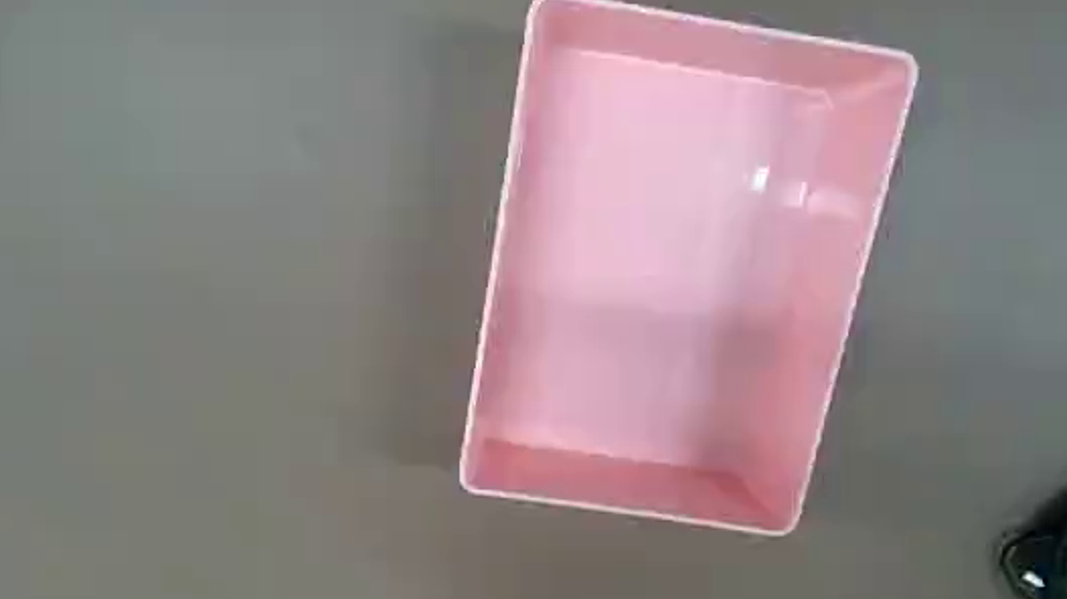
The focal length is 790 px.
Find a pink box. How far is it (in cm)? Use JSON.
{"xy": [679, 260], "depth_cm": 60.3}
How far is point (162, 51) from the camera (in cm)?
56.4
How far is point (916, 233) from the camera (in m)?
0.598
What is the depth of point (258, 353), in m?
0.621
